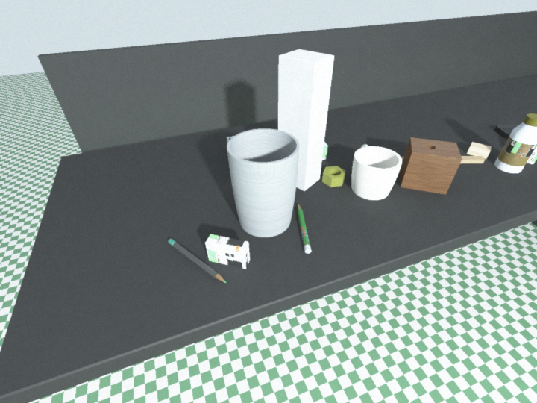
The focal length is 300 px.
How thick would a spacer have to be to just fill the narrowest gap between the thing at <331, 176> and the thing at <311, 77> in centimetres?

About 0.7 centimeters.

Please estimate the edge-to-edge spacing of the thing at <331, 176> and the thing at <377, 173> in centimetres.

About 1.4 centimeters.

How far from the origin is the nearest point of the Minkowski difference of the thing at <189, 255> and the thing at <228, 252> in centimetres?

About 0.8 centimeters.

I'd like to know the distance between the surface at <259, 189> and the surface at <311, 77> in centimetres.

About 18.1 centimeters.

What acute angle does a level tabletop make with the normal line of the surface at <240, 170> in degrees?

About 1 degree.

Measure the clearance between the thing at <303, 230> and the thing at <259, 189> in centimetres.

About 1.1 centimeters.

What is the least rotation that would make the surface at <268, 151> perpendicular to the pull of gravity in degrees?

About 89 degrees.

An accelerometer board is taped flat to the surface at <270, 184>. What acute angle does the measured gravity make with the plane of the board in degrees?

About 1 degree.

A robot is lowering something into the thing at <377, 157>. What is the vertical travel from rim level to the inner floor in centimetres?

About 6.3 centimeters.

